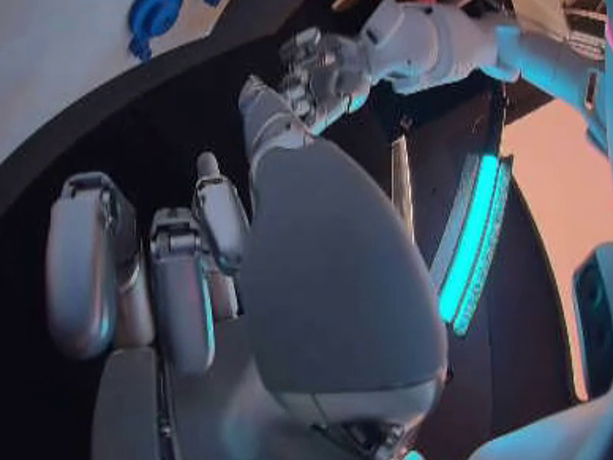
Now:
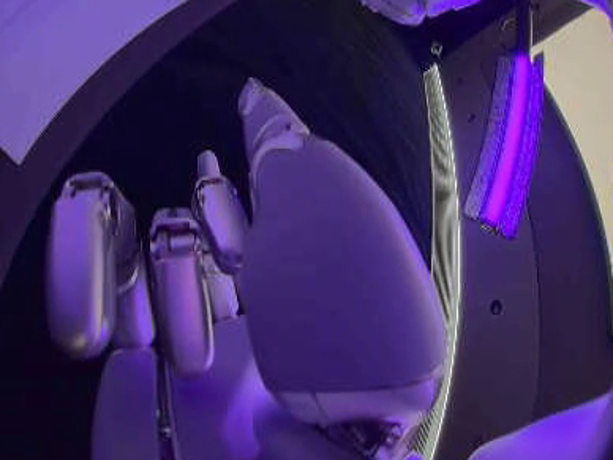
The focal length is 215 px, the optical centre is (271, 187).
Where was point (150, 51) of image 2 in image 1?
[107, 105]
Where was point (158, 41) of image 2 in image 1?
[116, 96]
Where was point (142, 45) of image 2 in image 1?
[97, 100]
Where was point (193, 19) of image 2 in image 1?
[158, 76]
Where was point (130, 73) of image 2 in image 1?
[82, 126]
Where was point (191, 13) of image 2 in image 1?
[157, 70]
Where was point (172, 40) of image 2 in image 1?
[133, 95]
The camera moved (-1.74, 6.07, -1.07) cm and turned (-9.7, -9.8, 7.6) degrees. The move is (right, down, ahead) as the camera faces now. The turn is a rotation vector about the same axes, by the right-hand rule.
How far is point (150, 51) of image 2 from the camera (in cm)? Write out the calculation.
In image 1: (107, 105)
Lens distortion: too large to triangulate
Depth ~ 27.4 cm
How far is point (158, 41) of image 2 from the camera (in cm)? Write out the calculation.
In image 1: (116, 96)
Lens distortion: too large to triangulate
Depth ~ 27.8 cm
